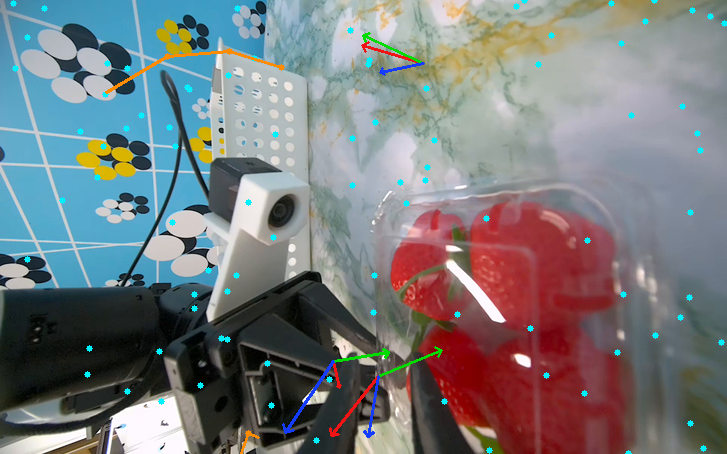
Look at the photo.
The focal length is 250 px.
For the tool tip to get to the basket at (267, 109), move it 11 centimetres left, 7 centimetres up and 22 centimetres forward.
